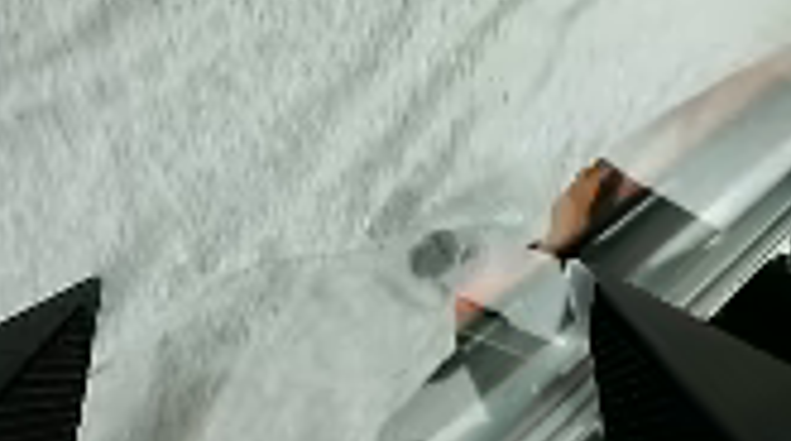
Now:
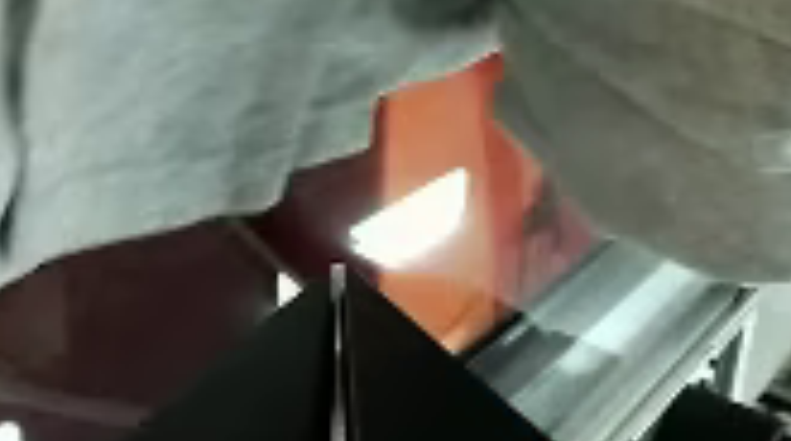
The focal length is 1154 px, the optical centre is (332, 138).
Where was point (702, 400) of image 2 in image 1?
[779, 280]
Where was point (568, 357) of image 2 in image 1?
[664, 249]
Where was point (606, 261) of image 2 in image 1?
[718, 159]
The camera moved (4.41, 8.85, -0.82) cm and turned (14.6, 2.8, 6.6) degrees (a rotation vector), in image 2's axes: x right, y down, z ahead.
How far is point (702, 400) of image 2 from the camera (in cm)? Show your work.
Same point in image 1: (779, 280)
Lens distortion: small
Without the rotation = (779, 280) rotated by (-14.6, -2.8, -6.6) degrees = (771, 536)
Shift in y = 536 - 400 = 136 px
Pixels from centre = 536 - 138 = 398 px
Depth = (focal length × move down - pixels from centre × move ahead) / shift = (1154 × 8.85 - 398 × (-0.82)) / 136 = (10212.9 - (-326.36)) / 136 = 10539.26 / 136 = 77.5 cm
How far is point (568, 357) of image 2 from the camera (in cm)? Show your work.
Same point in image 1: (664, 249)
Lens distortion: small
Without the rotation = (664, 249) rotated by (-14.6, -2.8, -6.6) degrees = (648, 517)
Shift in y = 517 - 357 = 160 px
Pixels from centre = 517 - 138 = 379 px
Depth = (focal length × move down - pixels from centre × move ahead) / shift = (1154 × 8.85 - 379 × (-0.82)) / 160 = (10212.9 - (-310.78)) / 160 = 10523.68 / 160 = 65.8 cm
